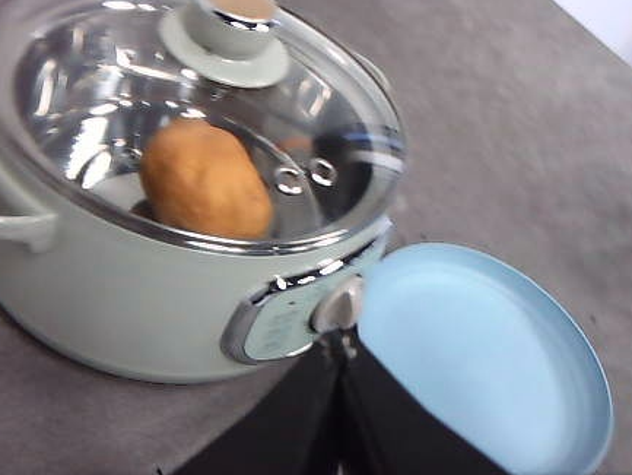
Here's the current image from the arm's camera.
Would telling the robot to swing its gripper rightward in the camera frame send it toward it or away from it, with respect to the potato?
away from it
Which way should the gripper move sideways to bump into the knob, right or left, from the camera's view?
left
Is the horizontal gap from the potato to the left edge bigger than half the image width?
no
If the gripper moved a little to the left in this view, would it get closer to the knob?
yes
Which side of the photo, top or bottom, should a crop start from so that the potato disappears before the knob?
bottom
